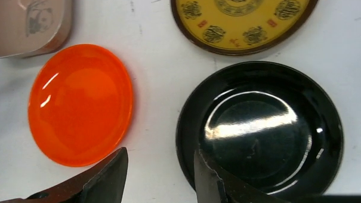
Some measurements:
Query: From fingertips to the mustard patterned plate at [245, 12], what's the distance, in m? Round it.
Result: ~0.19 meters
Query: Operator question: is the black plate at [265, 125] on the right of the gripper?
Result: yes
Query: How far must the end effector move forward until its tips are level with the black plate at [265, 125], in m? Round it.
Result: ~0.07 meters
